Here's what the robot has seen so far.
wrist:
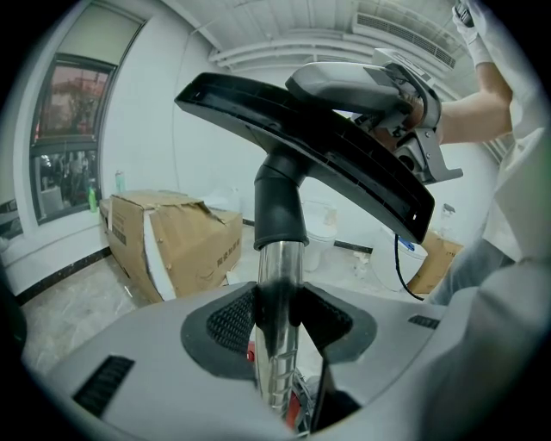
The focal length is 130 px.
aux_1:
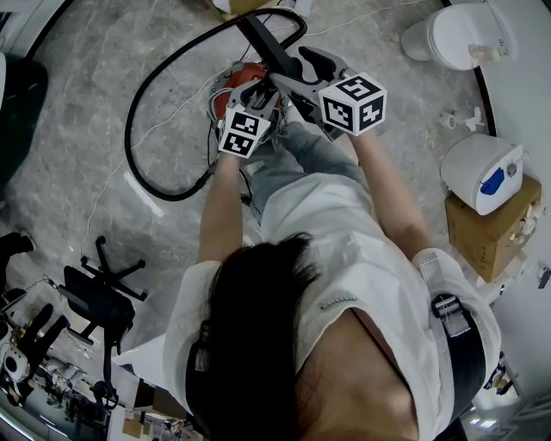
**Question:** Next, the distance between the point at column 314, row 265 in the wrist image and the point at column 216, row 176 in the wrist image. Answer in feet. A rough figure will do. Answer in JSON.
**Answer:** {"result_ft": 6}

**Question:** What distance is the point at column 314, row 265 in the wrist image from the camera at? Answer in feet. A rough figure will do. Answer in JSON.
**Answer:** {"result_ft": 4}

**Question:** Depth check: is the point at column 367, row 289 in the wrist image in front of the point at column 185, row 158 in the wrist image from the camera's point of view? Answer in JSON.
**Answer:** {"result": true}

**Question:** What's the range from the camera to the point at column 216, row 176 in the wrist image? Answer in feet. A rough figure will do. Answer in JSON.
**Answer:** {"result_ft": 6}

